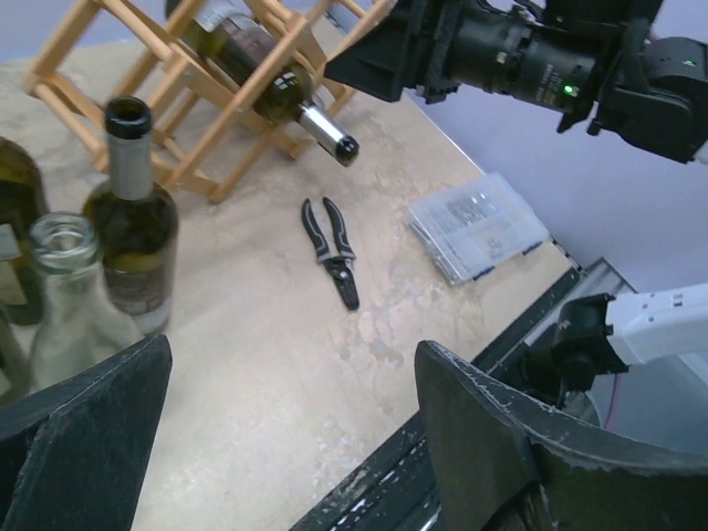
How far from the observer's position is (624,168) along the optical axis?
751 millimetres

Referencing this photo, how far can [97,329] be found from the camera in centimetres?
27.0

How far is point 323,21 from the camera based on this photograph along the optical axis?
946mm

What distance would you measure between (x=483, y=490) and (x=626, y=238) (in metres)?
0.818

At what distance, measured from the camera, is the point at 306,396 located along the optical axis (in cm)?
53.0

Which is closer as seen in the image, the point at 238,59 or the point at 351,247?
the point at 238,59

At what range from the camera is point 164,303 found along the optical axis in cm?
44.1

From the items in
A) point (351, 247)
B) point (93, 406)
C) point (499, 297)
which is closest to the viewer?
point (93, 406)

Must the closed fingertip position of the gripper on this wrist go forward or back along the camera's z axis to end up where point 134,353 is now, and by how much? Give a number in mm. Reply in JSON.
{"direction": "back", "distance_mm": 30}

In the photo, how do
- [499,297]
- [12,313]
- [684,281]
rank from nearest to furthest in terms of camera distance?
[12,313], [499,297], [684,281]

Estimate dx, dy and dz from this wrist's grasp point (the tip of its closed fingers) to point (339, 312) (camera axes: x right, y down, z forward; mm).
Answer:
(-1, 34, 456)

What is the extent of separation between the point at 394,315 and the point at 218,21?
0.411m

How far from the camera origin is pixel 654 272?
0.788m

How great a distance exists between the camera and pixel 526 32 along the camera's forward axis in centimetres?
33.2

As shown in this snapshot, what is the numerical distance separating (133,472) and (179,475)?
1.246 ft

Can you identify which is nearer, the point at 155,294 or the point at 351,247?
the point at 155,294

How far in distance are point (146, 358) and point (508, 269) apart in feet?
2.284

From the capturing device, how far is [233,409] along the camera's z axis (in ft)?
1.617

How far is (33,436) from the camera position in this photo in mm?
72

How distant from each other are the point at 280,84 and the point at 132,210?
26.5 centimetres

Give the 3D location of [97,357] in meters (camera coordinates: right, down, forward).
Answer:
(-0.162, 0.059, 0.289)

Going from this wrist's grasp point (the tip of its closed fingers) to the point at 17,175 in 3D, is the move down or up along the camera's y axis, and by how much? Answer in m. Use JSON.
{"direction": "up", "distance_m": 0.091}

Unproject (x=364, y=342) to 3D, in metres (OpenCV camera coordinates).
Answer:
(0.011, 0.095, 0.595)

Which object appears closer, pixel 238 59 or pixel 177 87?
pixel 177 87

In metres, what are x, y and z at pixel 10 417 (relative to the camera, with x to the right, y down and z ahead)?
(-0.061, 0.027, 0.079)

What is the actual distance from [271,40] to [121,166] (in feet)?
1.026

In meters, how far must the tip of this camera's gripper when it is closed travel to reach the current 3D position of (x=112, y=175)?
0.230
